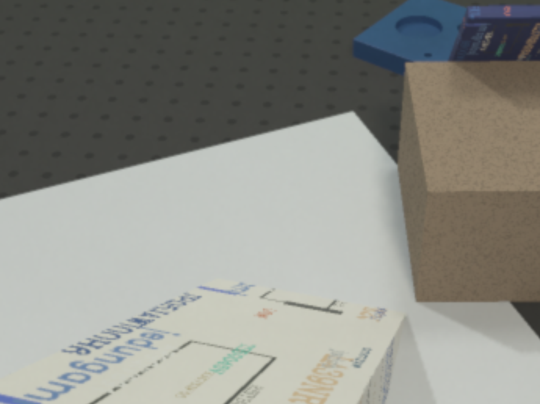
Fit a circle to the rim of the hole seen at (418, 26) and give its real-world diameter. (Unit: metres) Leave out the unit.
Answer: 0.030
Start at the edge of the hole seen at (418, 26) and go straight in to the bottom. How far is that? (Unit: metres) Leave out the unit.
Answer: 0.005
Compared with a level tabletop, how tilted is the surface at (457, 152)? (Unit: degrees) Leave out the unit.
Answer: 0
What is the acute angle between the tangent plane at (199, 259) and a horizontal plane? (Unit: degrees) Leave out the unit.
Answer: 0
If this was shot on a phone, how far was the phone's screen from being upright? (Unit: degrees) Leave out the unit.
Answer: 40
